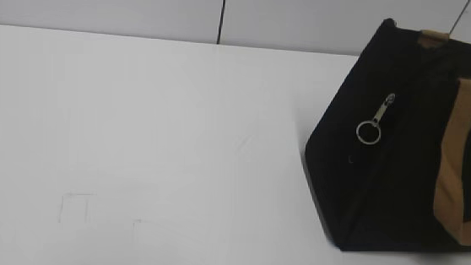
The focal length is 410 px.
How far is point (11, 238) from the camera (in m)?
0.402
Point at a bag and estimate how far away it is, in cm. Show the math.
Position in the image: (389, 152)
Edge pixels: (389, 19), (389, 250)
Size in pixels = 250 - 19 = 231 px
Physical size ≈ 22.1 cm
Distance = focal length × physical size / size in pixels = 410 × 22.1 / 231 = 39.2 cm
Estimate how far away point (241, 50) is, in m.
0.696
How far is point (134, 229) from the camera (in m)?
0.423
